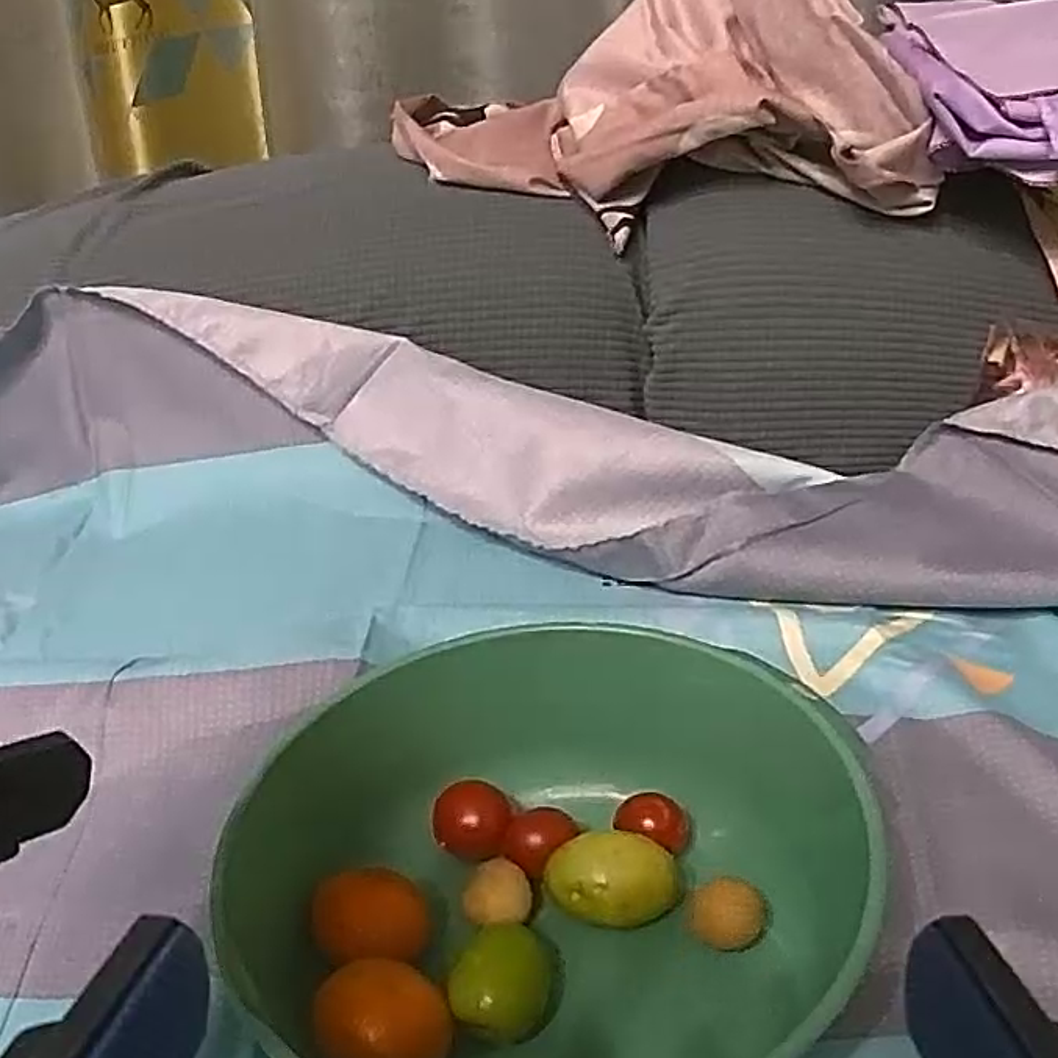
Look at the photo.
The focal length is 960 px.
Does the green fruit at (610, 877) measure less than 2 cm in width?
no
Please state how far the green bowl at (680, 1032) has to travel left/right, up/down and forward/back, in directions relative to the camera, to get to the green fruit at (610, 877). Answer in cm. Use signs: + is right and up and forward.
(-2.3, 5.1, 1.9)
